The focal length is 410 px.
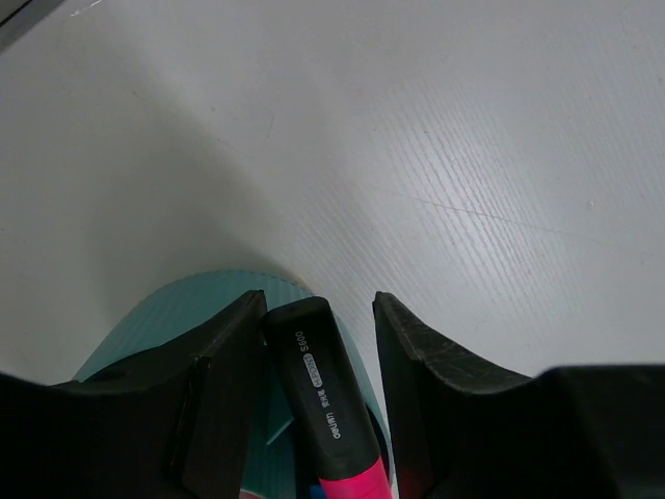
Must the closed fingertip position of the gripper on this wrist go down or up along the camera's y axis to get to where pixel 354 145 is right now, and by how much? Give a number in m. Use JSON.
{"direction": "up", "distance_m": 0.076}

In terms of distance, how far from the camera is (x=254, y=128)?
21.3 centimetres

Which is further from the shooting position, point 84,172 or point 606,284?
point 606,284

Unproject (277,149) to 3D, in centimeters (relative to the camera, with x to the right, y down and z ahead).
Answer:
(-3.1, -5.7, 21.8)

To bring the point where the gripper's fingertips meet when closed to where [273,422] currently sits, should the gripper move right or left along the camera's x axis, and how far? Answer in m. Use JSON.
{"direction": "left", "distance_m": 0.019}

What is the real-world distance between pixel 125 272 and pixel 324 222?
117mm

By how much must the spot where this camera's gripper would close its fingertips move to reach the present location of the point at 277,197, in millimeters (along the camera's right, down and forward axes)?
(-26, -49, 76)

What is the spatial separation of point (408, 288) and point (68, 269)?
0.20 metres

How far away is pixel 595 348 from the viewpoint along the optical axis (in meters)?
0.28

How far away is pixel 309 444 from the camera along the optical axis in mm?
143

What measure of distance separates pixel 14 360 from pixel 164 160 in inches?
6.00

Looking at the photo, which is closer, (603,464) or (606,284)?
(603,464)

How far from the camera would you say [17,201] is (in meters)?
0.21

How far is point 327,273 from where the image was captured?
244 mm

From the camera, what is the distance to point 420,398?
0.241ft

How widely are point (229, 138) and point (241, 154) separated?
0.01m

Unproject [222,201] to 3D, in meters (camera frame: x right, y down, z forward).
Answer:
(-0.062, -0.030, 0.223)

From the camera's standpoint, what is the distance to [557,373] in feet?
0.12

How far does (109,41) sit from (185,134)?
0.05 meters

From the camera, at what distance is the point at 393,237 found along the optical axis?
0.24m

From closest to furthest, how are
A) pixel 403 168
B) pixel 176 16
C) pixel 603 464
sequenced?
pixel 603 464 → pixel 176 16 → pixel 403 168

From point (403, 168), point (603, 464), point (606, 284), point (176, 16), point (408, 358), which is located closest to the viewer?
point (603, 464)

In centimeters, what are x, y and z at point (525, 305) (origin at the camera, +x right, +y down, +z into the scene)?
(12.5, 3.3, 26.7)

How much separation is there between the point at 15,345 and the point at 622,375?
0.969ft

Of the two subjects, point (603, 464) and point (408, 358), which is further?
point (408, 358)

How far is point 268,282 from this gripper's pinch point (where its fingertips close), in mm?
69

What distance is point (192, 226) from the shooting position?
0.23 m
